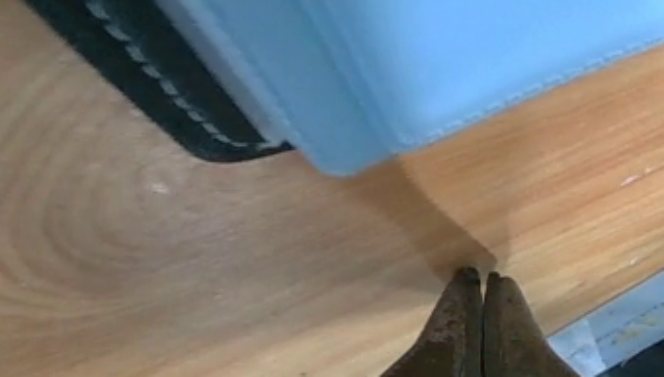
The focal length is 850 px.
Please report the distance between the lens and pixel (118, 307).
Roughly 121 mm from the viewpoint.
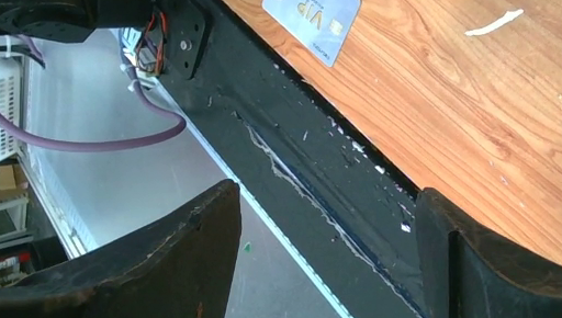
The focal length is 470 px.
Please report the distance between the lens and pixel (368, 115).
Roughly 314 mm from the viewpoint.
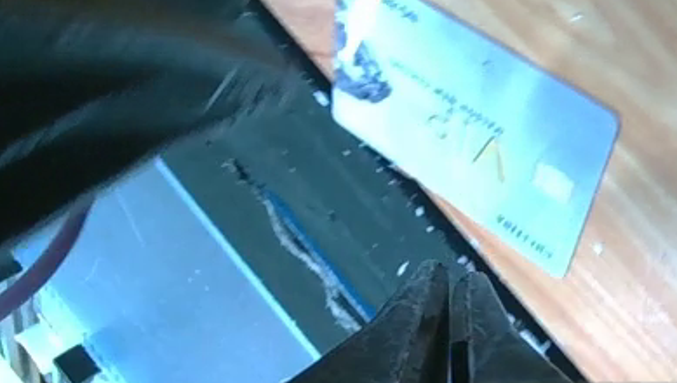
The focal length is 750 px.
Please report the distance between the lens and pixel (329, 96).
Roughly 228 mm from the viewpoint.
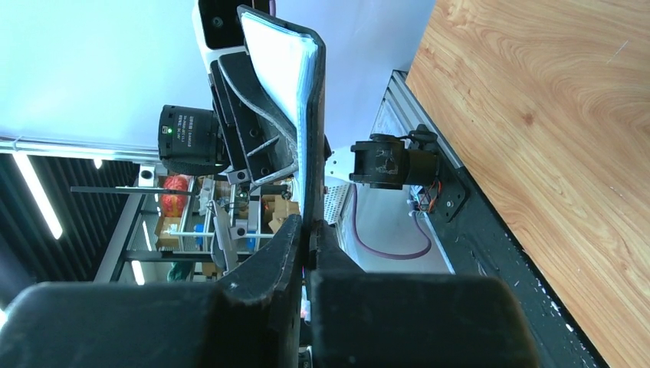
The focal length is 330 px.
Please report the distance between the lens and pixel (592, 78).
Roughly 324 mm from the viewpoint.
